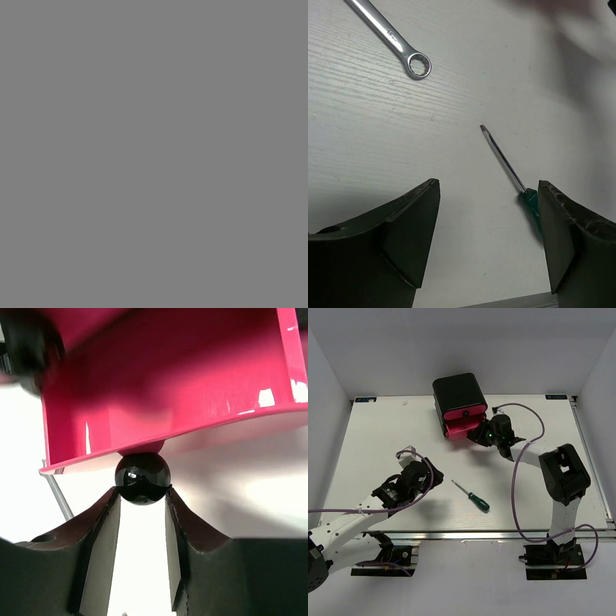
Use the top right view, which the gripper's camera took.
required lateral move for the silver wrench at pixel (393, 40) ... Left.
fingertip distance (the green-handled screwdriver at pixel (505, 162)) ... 15 centimeters.
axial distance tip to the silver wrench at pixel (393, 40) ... 14 centimeters.
